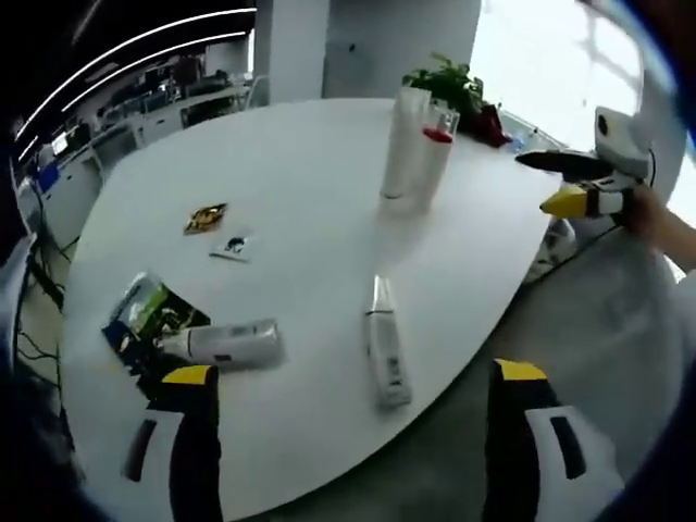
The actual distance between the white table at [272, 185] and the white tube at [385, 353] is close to 0.332 m.
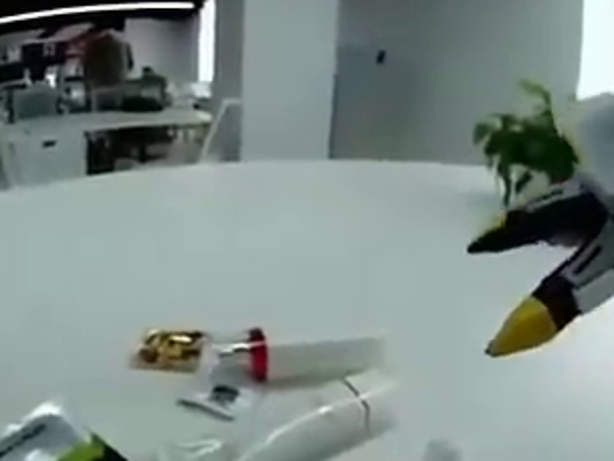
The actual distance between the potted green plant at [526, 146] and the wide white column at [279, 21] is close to 2.318 m.
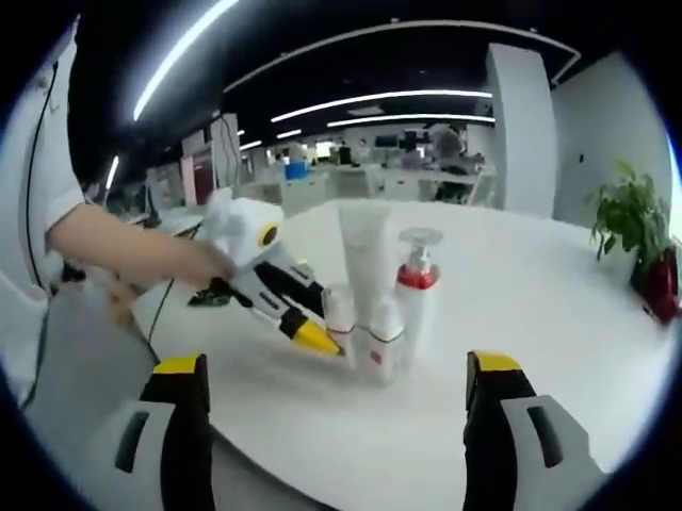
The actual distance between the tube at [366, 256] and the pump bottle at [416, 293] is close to 0.068 m.
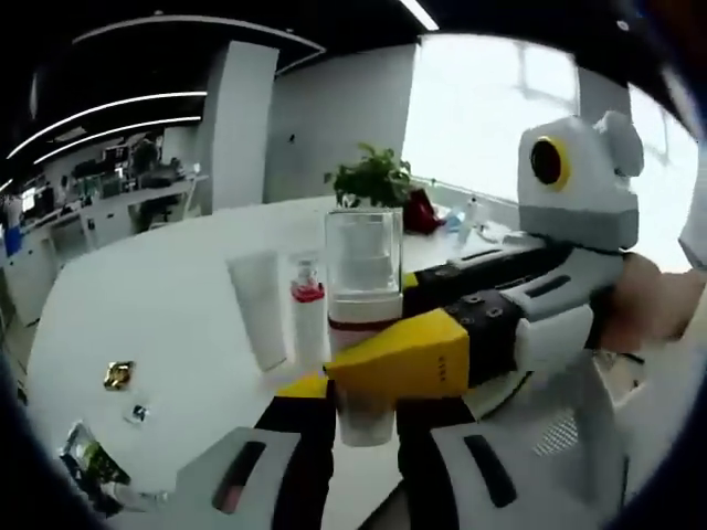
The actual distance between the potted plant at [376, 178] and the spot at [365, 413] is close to 0.891 m.
